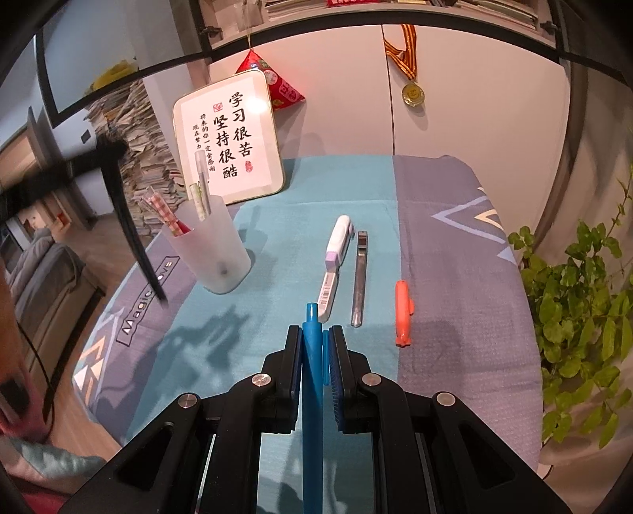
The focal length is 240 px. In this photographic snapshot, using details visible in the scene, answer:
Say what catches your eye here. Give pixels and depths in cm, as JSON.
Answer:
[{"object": "blue pen", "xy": [313, 395], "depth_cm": 10.6}]

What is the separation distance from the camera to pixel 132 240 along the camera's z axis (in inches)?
5.21

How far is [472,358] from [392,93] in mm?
612

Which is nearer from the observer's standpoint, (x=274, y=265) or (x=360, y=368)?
(x=360, y=368)

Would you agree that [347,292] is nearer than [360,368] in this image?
No

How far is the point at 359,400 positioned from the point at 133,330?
0.321 metres

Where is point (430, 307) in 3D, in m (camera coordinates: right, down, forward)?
(0.113, 0.037, 0.217)

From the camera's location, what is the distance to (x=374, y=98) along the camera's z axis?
1.651 feet

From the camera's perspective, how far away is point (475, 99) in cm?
40.0

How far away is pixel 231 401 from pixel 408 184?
0.393 m

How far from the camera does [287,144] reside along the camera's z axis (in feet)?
2.234

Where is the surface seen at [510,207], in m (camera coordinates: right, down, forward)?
(0.628, -0.200, 0.575)

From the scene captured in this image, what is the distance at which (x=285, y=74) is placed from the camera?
0.500 m

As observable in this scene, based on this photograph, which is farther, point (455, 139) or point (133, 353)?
point (455, 139)

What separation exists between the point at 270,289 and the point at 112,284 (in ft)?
5.300

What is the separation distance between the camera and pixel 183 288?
0.295 metres

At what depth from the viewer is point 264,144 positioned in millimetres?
371

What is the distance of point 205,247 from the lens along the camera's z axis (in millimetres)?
229
